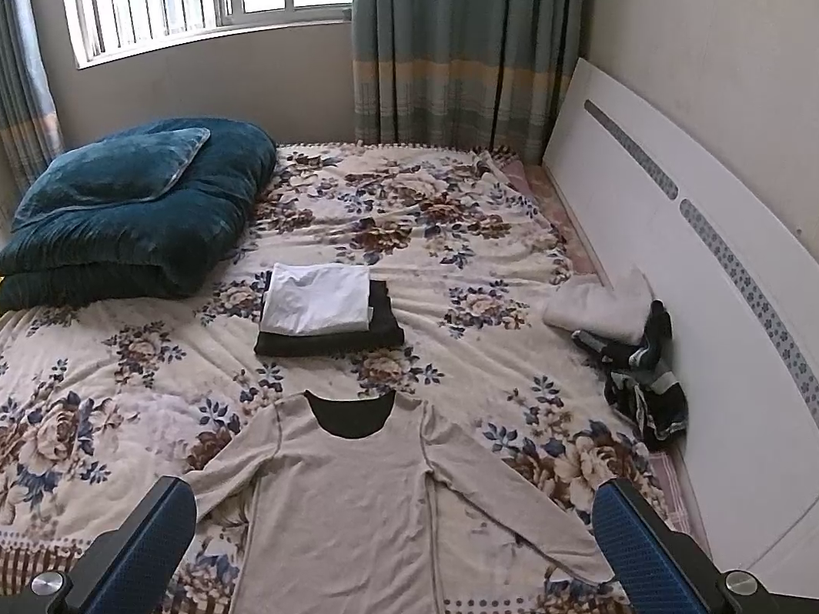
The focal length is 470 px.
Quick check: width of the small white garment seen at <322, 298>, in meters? 0.251 meters
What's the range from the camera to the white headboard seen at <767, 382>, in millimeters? 652 millimeters
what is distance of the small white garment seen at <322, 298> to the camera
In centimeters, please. 111.4 centimeters
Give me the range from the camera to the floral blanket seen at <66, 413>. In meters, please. 0.909 meters
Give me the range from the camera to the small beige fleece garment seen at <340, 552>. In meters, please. 0.751 meters
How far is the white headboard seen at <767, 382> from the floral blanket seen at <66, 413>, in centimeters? 148.2 centimeters
